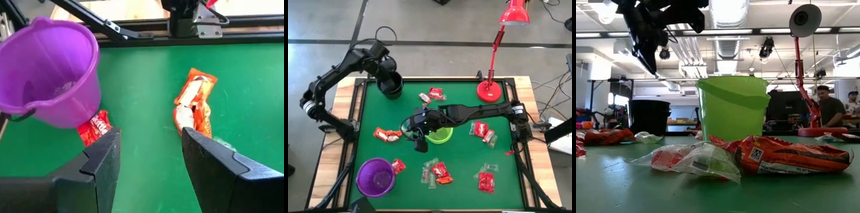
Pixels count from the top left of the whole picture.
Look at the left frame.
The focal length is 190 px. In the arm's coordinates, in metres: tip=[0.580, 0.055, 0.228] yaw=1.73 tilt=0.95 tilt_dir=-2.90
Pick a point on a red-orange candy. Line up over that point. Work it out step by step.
Red-orange candy: pixel (192, 109)
Where the gripper would land: (162, 196)
Offset right in the image ≈ 0.061 m
Offset up in the image ≈ 0.135 m
Image right, in the arm's axes = (cos(yaw), sin(yaw)) = (cos(1.73), sin(1.73)) = (-0.159, 0.987)
Image up, in the arm's axes = (-sin(yaw), cos(yaw)) = (-0.987, -0.159)
Move = offset right * image right + offset up * image up = 0.061 * (-0.159, 0.987) + 0.135 * (-0.987, -0.159) = (-0.143, 0.039) m
Goal = tip + move = (0.580, 0.055) + (-0.143, 0.039) = (0.437, 0.094) m
Distance to move = sqrt((-0.143)^2 + 0.039^2) = 0.148 m
Already lined up (within 0.02 m)? 0.148 >= 0.02, so no
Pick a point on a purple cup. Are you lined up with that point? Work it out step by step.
Purple cup: pixel (38, 70)
Where the gripper would land: (162, 196)
Offset right in the image ≈ -0.209 m
Offset up in the image ≈ 0.200 m
Image right, in the arm's axes = (cos(yaw), sin(yaw)) = (cos(1.73), sin(1.73)) = (-0.159, 0.987)
Image up, in the arm's axes = (-sin(yaw), cos(yaw)) = (-0.987, -0.159)
Move = offset right * image right + offset up * image up = -0.209 * (-0.159, 0.987) + 0.200 * (-0.987, -0.159) = (-0.164, -0.238) m
Goal = tip + move = (0.580, 0.055) + (-0.164, -0.238) = (0.416, -0.183) m
Distance to move = sqrt((-0.164)^2 + (-0.238)^2) = 0.289 m
Lined up (within 0.02 m)? 0.289 >= 0.02, so no
